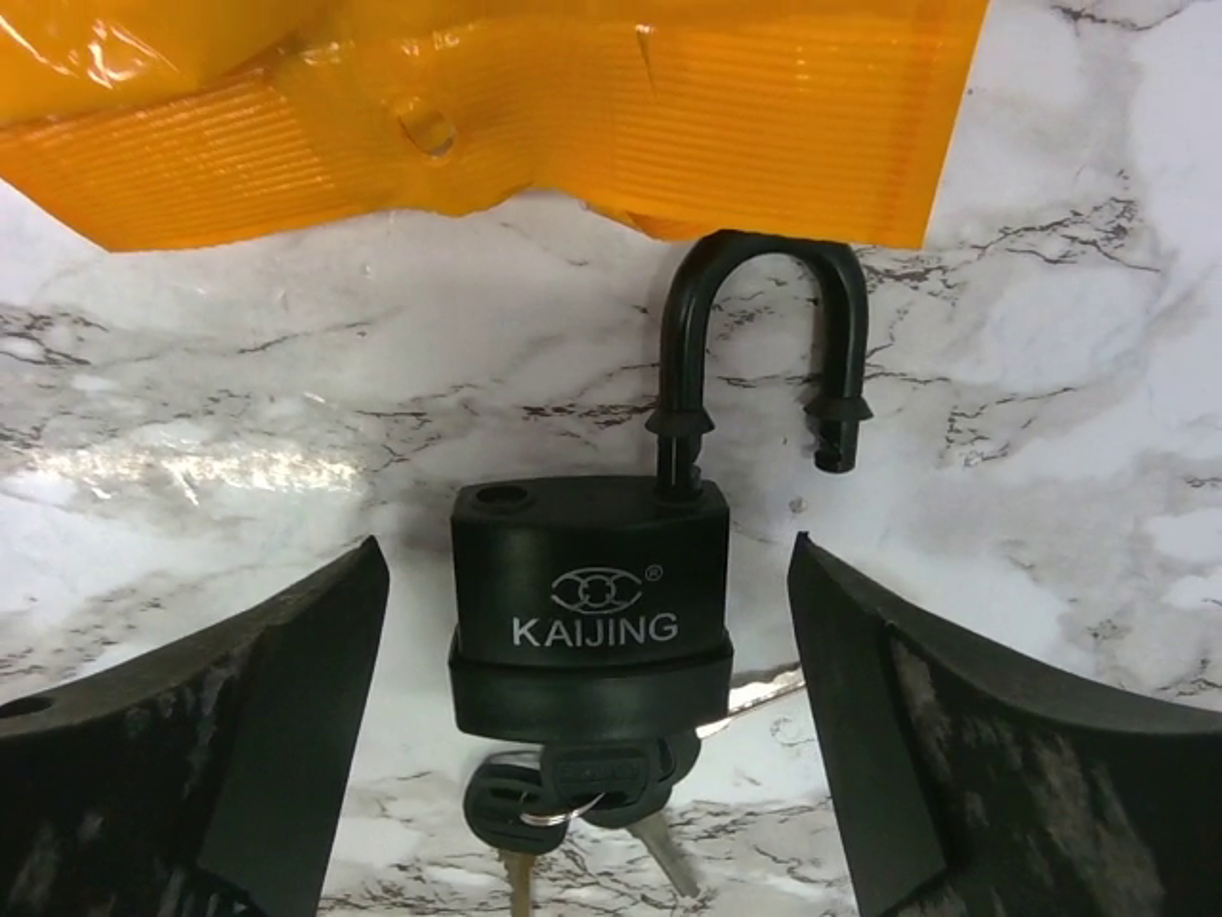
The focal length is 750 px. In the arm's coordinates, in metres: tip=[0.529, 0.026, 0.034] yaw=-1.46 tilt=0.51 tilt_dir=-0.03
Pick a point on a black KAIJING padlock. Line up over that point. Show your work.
Black KAIJING padlock: pixel (594, 604)
Going straight down, the gripper lands at: (585, 561)
Gap right in the image ≈ 0.001 m
Gap up in the image ≈ -0.003 m
Image right, in the arm's axes = (cos(yaw), sin(yaw)) = (cos(-1.46), sin(-1.46)) = (0.111, -0.994)
Image up, in the arm's axes = (-sin(yaw), cos(yaw)) = (0.994, 0.111)
Move = gap right * image right + gap up * image up = 0.001 * (0.111, -0.994) + (-0.003) * (0.994, 0.111) = (-0.003, -0.001) m
Goal = tip + move = (0.529, 0.026) + (-0.003, -0.001) = (0.526, 0.025) m
Length of the move = sqrt((-0.003)^2 + (-0.001)^2) = 0.003 m
Lined up before moving (within 0.02 m)? 0.003 < 0.02, so yes
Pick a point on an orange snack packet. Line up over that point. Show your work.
Orange snack packet: pixel (573, 94)
Going straight down, the gripper lands at: (585, 561)
Gap right in the image ≈ -0.001 m
Gap up in the image ≈ 0.081 m
Image right, in the arm's axes = (cos(yaw), sin(yaw)) = (cos(-1.46), sin(-1.46)) = (0.111, -0.994)
Image up, in the arm's axes = (-sin(yaw), cos(yaw)) = (0.994, 0.111)
Move = gap right * image right + gap up * image up = -0.001 * (0.111, -0.994) + 0.081 * (0.994, 0.111) = (0.080, 0.010) m
Goal = tip + move = (0.529, 0.026) + (0.080, 0.010) = (0.609, 0.036) m
Length of the move = sqrt(0.080^2 + 0.010^2) = 0.081 m
Lined up before moving (within 0.02 m)? 0.081 >= 0.02, so no
